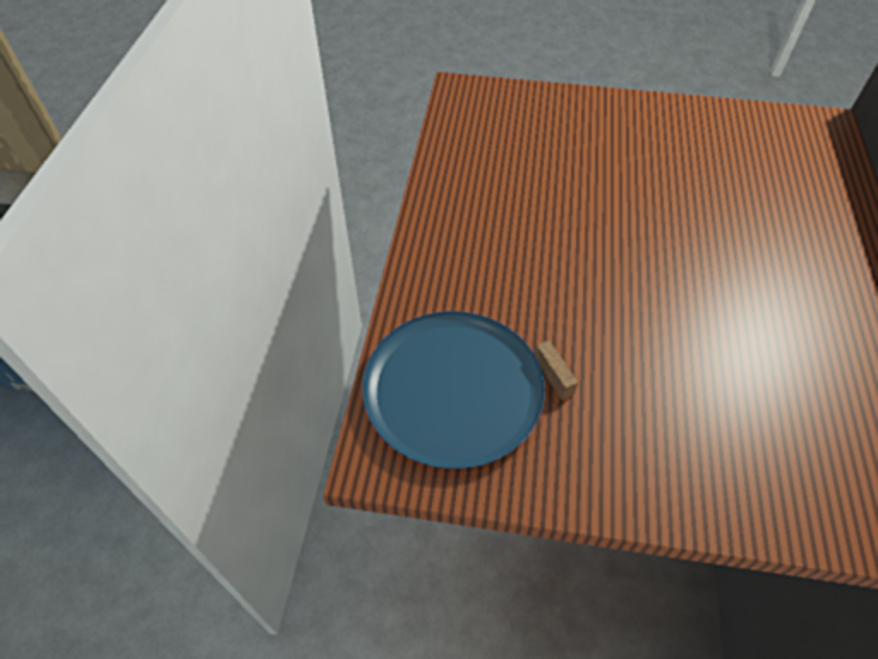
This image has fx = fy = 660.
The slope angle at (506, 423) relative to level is 0°.
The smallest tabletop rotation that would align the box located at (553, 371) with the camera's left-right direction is 65°.
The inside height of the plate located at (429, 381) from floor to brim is 15 millimetres.
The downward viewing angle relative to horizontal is 54°.
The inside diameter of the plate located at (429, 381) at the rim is 237 millimetres.
